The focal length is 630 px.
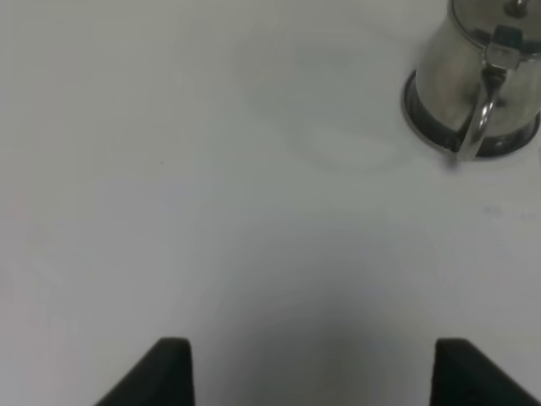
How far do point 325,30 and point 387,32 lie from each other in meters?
0.046

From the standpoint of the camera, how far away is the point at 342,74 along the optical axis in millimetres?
453

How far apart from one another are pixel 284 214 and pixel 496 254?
13.0 centimetres

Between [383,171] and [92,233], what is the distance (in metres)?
0.184

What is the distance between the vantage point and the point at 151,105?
433 mm

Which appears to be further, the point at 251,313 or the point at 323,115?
the point at 323,115

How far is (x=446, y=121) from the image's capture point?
39.8cm

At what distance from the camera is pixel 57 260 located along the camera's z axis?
370mm

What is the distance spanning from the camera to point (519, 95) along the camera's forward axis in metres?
0.368

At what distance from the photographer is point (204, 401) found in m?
0.328

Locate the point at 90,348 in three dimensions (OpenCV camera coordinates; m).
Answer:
(-0.095, 0.077, 0.342)

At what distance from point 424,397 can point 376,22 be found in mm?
282

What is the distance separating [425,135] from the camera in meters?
0.418

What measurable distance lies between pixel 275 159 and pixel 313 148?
26 mm

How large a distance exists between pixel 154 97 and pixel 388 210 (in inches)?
6.94

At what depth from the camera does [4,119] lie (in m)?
0.424

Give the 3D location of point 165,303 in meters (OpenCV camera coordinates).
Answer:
(-0.058, 0.056, 0.356)

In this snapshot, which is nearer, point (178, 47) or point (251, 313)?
point (251, 313)

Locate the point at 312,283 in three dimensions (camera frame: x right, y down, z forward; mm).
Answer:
(24, 46, 365)

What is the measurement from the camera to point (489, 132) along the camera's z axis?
387 mm
